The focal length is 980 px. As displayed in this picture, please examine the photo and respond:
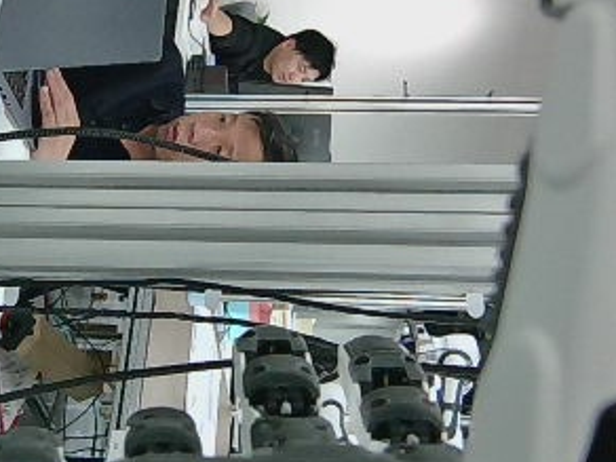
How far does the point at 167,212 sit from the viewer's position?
493 millimetres

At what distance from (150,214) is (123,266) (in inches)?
1.19

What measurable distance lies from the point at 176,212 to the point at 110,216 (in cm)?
3.4

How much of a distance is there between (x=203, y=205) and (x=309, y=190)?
0.177 ft

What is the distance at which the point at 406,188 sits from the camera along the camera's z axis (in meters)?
0.51

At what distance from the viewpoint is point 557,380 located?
159mm

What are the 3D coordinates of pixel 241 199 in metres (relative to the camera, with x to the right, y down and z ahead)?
(-0.034, -0.016, 0.496)

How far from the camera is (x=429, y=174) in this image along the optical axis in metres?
0.51

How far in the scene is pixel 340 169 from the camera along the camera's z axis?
20.04 inches

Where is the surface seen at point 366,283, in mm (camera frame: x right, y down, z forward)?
(28, 26, 494)

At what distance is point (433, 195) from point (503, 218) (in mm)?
35

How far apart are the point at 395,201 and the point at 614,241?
33.7cm

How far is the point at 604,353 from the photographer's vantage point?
0.16 meters

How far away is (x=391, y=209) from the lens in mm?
494

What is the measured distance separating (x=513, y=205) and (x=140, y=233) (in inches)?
13.11

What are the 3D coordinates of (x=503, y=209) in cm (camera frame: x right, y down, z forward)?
(9.5, -1.1, 49.8)

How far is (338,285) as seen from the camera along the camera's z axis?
0.50 metres

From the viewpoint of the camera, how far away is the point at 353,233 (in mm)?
490
